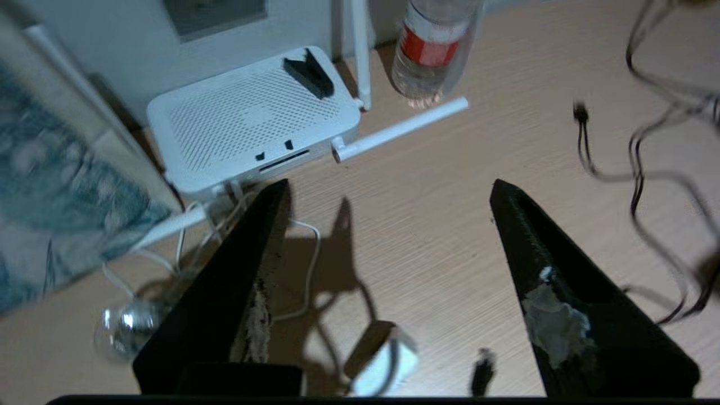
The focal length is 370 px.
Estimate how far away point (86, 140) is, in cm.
25.6
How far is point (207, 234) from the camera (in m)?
0.381
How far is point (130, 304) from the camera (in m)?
0.310
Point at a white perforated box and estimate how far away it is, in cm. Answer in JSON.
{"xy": [226, 120], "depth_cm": 38.4}
